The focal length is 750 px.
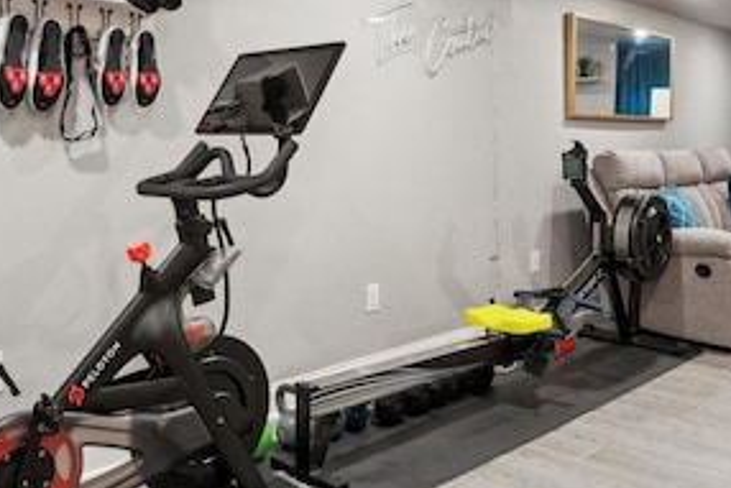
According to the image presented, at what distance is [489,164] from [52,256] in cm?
252

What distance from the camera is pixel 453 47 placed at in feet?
13.3

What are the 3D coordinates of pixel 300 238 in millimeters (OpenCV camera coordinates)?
(-278, -38, 3366)

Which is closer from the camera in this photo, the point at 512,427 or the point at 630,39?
the point at 512,427

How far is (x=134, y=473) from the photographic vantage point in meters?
2.17

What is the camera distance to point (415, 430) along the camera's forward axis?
3.18 meters

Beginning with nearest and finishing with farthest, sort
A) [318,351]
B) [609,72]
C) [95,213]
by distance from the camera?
[95,213] → [318,351] → [609,72]

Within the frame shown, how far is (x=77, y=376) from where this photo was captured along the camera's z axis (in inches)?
80.6

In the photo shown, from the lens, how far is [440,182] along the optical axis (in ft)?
13.3

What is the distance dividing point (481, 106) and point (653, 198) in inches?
42.8

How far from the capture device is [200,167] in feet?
7.03

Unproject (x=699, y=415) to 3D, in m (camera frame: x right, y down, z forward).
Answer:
(1.41, 0.71, 3.24)

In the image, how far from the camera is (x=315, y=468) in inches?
109

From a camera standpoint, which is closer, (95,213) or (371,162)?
(95,213)

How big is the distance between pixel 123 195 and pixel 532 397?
6.56 feet

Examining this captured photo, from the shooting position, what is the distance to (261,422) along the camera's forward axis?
253 centimetres

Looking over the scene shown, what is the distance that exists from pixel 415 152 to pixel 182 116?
1383mm

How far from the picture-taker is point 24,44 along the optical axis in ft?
7.99

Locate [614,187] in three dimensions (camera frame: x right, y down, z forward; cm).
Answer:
(158, -36, 466)

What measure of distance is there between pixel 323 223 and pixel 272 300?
1.39 feet

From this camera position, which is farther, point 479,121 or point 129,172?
point 479,121

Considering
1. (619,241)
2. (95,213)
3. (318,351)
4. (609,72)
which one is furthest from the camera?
(609,72)

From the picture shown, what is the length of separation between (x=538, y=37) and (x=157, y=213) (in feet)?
9.24
